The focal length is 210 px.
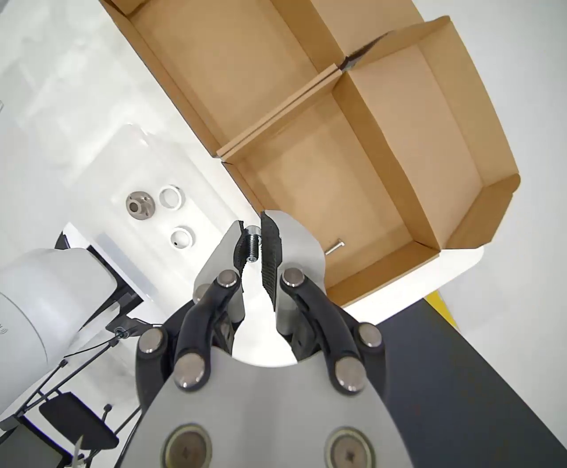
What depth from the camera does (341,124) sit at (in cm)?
35.0

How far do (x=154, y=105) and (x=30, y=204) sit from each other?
385mm

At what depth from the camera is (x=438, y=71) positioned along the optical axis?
1.139 feet

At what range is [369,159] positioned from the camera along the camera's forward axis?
1.183 feet

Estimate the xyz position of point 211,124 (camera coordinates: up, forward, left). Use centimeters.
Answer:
(17.8, 36.3, 10.1)

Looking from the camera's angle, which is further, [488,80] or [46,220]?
[46,220]

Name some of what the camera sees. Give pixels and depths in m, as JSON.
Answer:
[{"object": "metal flange", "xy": [137, 204], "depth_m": 0.392}]

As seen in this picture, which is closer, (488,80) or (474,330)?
(488,80)

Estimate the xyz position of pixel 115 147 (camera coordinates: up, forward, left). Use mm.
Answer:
(151, 391, 287)

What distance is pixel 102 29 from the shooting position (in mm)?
338

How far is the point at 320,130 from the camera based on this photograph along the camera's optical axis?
0.355m

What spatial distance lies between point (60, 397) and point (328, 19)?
6.726 ft

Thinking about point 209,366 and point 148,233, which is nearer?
point 209,366

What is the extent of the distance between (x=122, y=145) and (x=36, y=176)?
22.7 centimetres

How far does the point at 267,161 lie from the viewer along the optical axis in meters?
0.375

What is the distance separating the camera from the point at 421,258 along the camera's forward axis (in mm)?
339

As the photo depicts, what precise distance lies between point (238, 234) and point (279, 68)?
34.5 cm

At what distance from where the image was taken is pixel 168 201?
1.335 feet
